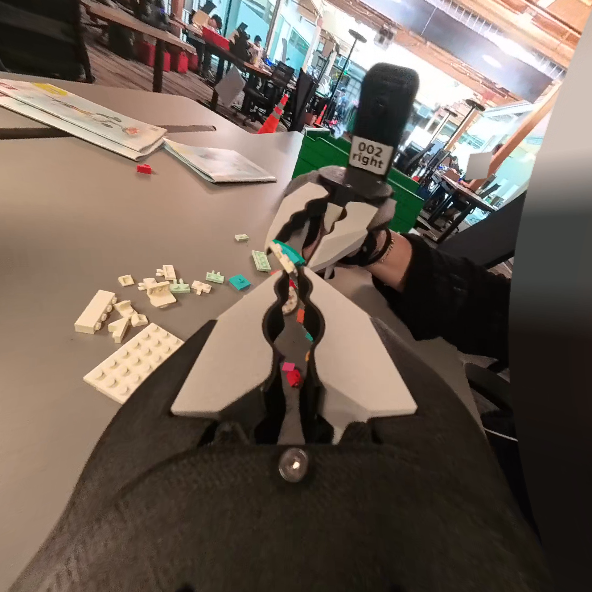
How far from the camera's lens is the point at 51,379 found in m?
0.138

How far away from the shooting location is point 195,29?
13.193 ft

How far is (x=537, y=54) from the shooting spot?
3936 millimetres

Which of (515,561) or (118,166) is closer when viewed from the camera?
(515,561)

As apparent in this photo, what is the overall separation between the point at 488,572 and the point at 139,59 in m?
6.378

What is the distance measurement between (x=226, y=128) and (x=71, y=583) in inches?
30.58

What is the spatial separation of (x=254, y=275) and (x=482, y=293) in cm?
27.9

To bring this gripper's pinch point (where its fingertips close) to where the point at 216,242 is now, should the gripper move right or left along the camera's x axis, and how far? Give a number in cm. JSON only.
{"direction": "left", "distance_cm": 9.2}

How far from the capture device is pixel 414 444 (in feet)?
0.188

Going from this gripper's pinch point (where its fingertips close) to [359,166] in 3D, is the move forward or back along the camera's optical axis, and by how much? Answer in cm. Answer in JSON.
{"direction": "forward", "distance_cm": 10.6}

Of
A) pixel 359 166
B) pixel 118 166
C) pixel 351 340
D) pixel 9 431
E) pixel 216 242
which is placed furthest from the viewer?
pixel 118 166

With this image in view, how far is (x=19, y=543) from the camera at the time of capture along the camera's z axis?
0.098m

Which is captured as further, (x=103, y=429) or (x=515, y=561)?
(x=103, y=429)

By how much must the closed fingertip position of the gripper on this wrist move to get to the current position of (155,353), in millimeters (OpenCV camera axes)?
(-90, 52, 6)

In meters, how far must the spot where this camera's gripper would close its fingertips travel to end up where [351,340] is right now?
0.076

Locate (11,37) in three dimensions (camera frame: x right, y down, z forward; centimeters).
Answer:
(-142.8, -129.7, 124.8)

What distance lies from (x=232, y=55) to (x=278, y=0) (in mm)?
3034

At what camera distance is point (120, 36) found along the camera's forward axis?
3772 mm

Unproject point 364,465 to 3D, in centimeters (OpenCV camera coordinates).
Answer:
(1.4, 3.4, 5.0)

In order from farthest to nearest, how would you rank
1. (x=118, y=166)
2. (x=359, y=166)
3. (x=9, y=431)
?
(x=118, y=166)
(x=359, y=166)
(x=9, y=431)

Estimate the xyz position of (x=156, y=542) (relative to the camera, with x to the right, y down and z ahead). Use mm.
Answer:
(-23, 40, 41)

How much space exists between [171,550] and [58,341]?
6.63 inches

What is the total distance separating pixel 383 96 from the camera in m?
0.200

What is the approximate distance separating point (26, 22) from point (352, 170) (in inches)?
85.05

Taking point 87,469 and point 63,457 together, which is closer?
point 87,469

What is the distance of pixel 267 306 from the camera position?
10.1 cm

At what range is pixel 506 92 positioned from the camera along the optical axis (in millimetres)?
4983
